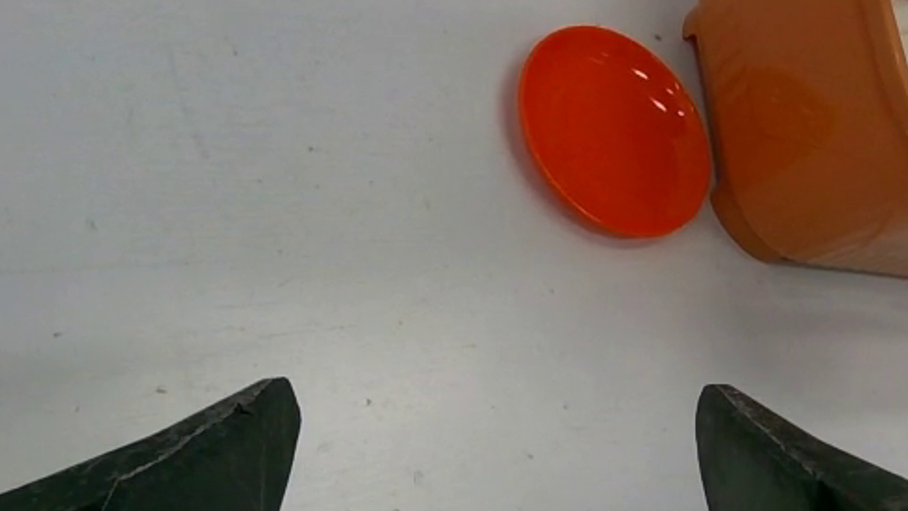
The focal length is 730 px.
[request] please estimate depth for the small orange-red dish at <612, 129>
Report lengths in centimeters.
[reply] 48.8 centimeters
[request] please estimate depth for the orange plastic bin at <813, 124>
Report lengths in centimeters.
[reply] 43.3 centimeters
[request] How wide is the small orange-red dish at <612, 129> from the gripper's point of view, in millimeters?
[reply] 151 millimeters
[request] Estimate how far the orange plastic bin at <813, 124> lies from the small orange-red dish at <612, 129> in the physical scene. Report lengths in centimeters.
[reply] 12.6 centimeters
